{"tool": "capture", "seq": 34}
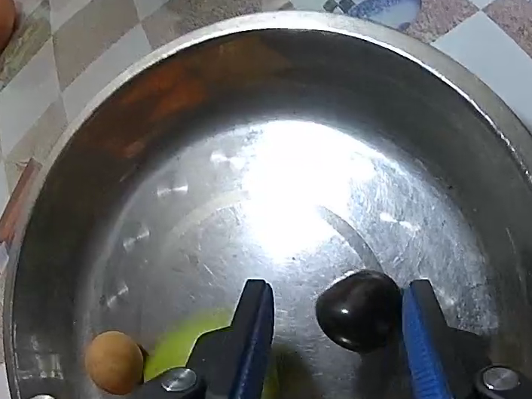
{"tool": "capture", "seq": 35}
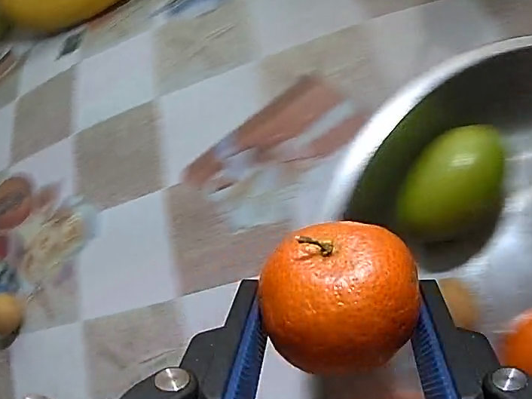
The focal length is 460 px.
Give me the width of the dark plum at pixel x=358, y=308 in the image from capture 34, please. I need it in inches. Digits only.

1.1

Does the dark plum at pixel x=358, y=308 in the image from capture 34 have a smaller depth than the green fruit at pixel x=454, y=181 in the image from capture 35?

yes

